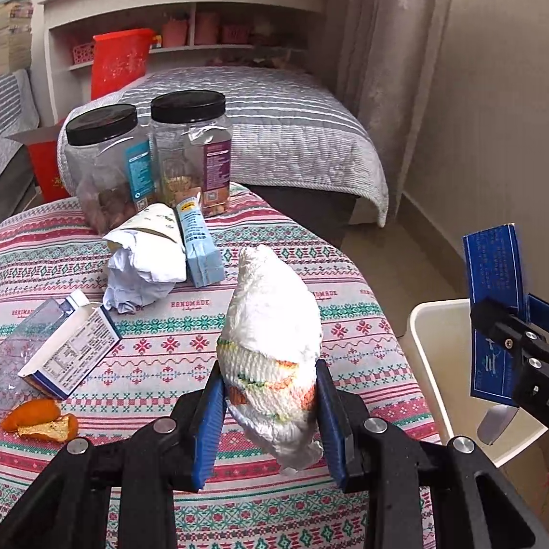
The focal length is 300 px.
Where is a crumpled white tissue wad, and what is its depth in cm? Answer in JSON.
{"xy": [272, 335], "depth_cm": 10.0}
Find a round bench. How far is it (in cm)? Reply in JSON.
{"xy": [190, 532], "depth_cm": 17.0}
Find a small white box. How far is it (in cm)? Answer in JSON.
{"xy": [74, 349], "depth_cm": 21.4}
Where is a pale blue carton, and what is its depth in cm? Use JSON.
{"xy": [199, 243], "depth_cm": 28.5}
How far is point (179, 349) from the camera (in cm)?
27.3
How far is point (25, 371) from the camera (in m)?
0.180
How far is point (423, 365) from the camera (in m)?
0.286
